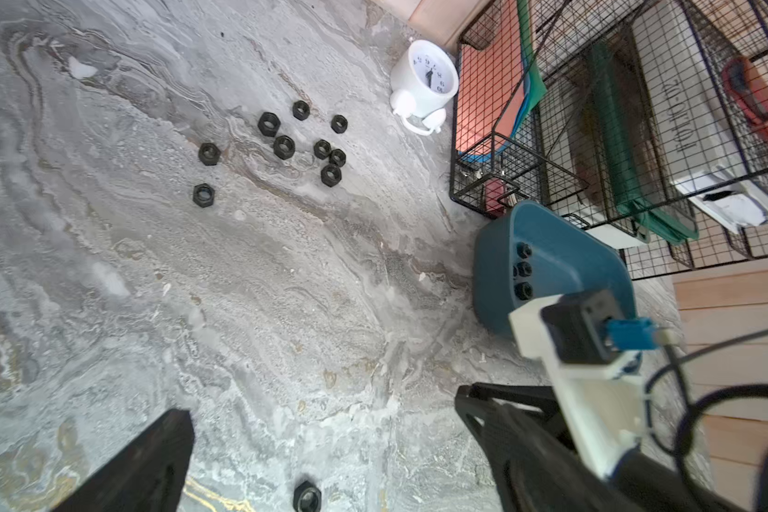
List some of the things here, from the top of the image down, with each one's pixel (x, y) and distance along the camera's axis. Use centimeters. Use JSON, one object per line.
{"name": "white alarm clock", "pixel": [425, 79], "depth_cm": 42.1}
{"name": "black hex nut", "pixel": [301, 109], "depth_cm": 35.5}
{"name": "black hex nut", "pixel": [269, 124], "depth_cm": 33.2}
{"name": "black hex nut", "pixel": [284, 146], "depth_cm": 33.2}
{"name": "black hex nut", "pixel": [209, 154], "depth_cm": 29.5}
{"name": "black hex nut", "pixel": [330, 174], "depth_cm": 34.7}
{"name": "black hex nut", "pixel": [203, 194], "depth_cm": 28.4}
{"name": "green folder", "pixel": [630, 198], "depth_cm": 38.9}
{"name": "blue plastic bin", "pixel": [565, 259], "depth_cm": 46.6}

